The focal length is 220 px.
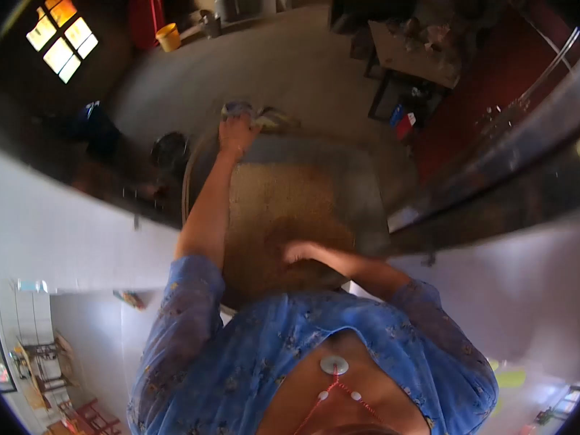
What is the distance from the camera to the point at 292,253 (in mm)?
501

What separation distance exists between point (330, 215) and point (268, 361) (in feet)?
1.53

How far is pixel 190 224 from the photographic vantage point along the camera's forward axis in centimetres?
34.1

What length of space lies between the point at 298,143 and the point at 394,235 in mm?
406

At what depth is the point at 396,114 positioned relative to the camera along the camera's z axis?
1.58m

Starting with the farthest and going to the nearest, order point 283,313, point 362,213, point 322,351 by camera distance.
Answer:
point 362,213 > point 283,313 > point 322,351

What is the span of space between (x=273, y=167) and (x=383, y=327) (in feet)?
1.81

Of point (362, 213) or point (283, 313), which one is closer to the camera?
point (283, 313)

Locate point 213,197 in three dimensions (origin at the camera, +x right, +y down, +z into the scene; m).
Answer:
(-0.133, -0.035, 0.371)

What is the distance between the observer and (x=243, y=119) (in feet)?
1.53

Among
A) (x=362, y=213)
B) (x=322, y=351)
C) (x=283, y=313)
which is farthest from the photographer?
(x=362, y=213)

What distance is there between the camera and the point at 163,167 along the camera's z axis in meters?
1.41

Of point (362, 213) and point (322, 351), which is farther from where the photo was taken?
point (362, 213)

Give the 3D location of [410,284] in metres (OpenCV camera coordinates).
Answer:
(0.200, 0.111, 0.322)

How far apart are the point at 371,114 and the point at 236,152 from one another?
65.47 inches

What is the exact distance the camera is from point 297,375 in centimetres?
16.7

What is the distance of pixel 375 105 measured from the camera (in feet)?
5.39

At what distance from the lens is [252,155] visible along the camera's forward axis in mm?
677

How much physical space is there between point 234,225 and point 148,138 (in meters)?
1.40

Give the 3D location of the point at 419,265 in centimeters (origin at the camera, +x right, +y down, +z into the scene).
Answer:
(34.1, 12.7, 50.8)

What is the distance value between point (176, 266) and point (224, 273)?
0.29 meters

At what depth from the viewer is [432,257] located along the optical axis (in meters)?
0.48
